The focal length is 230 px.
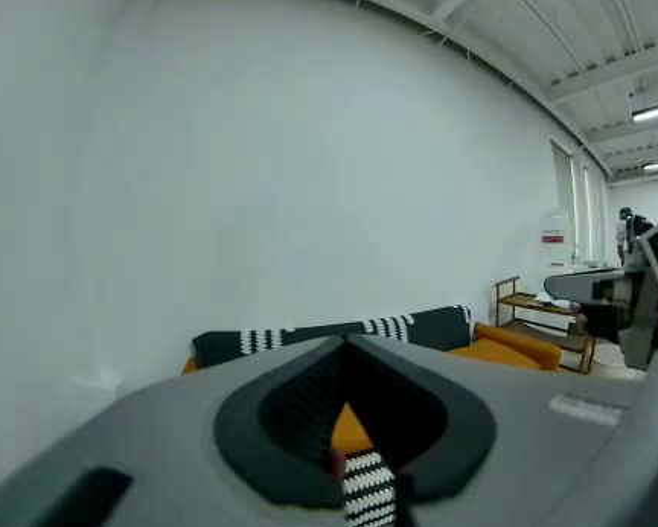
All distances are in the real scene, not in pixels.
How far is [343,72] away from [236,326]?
1.431 m

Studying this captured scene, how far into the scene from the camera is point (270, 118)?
93.3 centimetres

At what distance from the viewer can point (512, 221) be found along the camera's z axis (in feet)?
5.115

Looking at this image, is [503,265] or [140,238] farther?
[503,265]

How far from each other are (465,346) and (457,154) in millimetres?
1261

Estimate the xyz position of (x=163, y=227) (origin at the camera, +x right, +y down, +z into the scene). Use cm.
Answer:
(-70.3, -13.1, 85.4)

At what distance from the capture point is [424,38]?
1153 mm

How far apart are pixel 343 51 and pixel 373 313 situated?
1.514 metres

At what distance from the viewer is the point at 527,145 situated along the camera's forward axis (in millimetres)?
1624

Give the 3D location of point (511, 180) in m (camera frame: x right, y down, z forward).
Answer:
(1.542, -0.654, 1.531)

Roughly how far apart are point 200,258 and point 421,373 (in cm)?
102.5

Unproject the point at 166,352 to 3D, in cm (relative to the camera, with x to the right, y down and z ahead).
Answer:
(-71.8, 41.8, 90.3)

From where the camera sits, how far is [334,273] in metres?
1.114

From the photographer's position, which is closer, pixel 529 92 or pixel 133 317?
pixel 133 317

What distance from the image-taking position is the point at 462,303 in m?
1.423

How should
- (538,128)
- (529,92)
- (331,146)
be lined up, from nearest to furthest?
(331,146) < (529,92) < (538,128)

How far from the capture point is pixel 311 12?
894 mm

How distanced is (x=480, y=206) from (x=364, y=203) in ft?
3.106

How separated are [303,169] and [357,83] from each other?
634 millimetres

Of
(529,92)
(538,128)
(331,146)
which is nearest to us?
(331,146)

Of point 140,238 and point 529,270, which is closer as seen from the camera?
point 140,238

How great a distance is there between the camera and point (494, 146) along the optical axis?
144.1 cm

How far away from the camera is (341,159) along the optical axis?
3.499 feet
